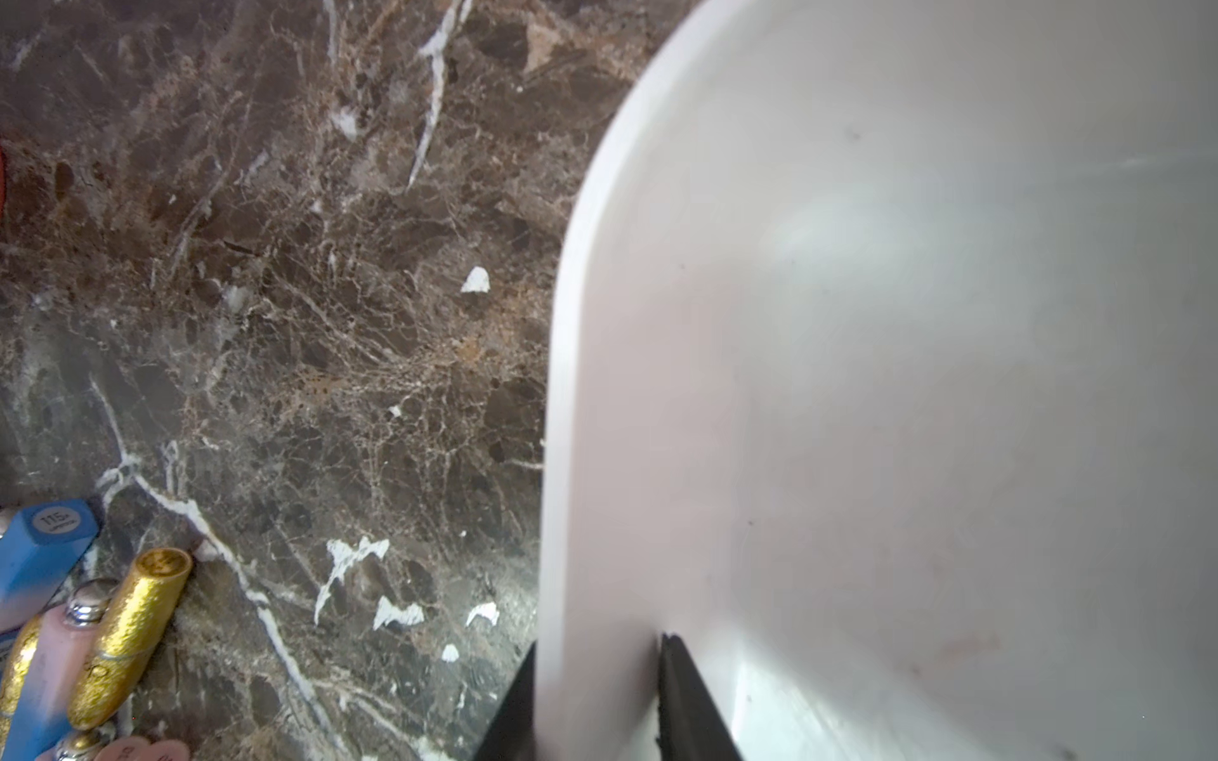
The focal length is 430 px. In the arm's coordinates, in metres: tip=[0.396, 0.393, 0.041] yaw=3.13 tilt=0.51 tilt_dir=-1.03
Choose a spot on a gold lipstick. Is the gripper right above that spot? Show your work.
Gold lipstick: at (137, 616)
Going straight down, the gripper lands at: (606, 625)
Gap right in the picture ≈ -0.192 m
Gap up in the picture ≈ -0.038 m (measured parallel to the ground, though from here the point appears above the landing spot)
Picture right, in the arm's axes = (cos(yaw), sin(yaw)) = (cos(3.13), sin(3.13)) = (-1.000, 0.012)
Picture up, in the arm's axes = (-sin(yaw), cos(yaw)) = (-0.012, -1.000)
Move = gap right · picture right + gap up · picture up = -0.192 · (-1.000, 0.012) + (-0.038) · (-0.012, -1.000) = (0.192, 0.036) m
Goal = tip + move = (0.396, 0.393) + (0.192, 0.036) = (0.588, 0.429) m
Distance to move = √(0.192² + 0.036²) = 0.195 m
Lined up (within 0.02 m)? 0.195 ≥ 0.02, so no
